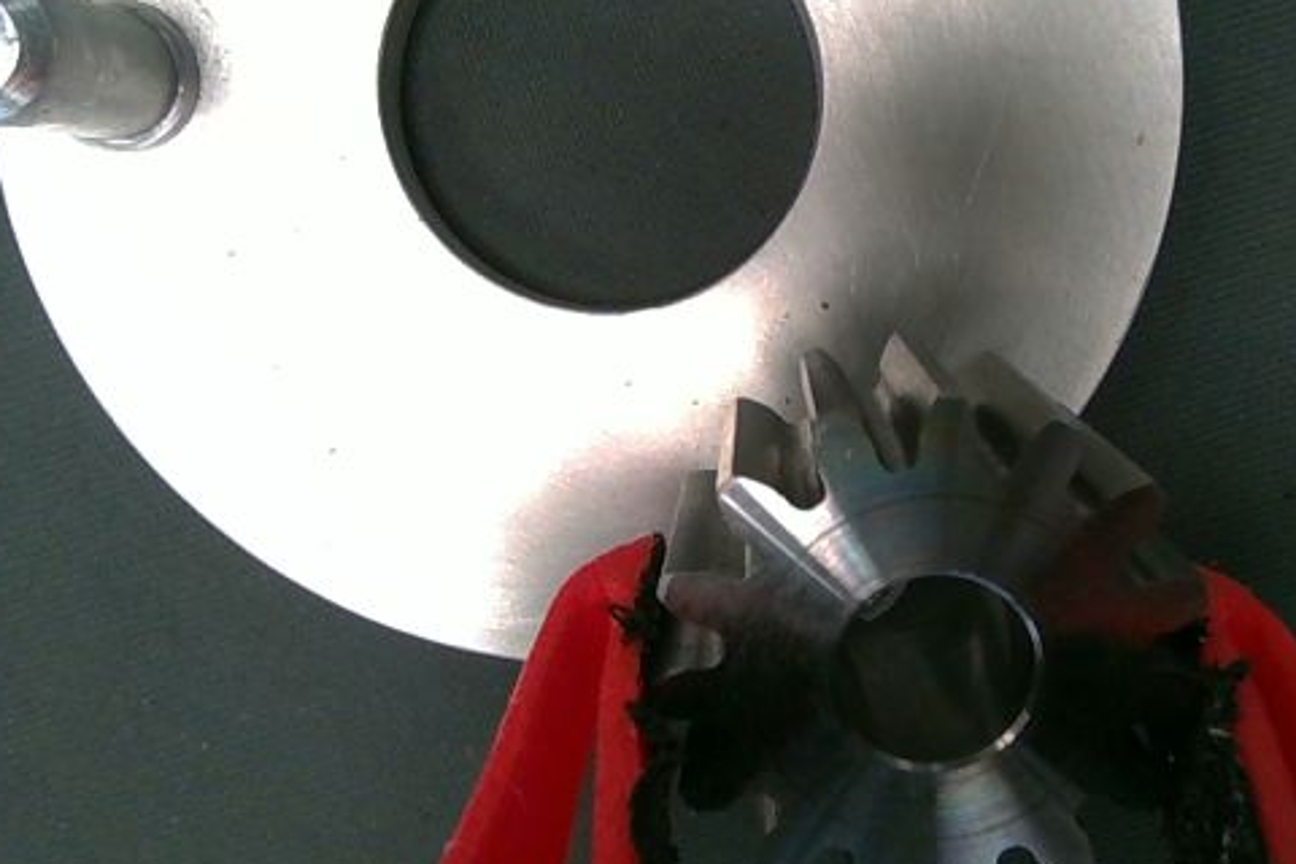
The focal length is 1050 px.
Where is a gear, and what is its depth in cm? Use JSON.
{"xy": [932, 603], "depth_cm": 8.1}
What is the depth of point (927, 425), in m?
0.085
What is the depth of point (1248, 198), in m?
0.132
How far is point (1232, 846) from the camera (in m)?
0.072
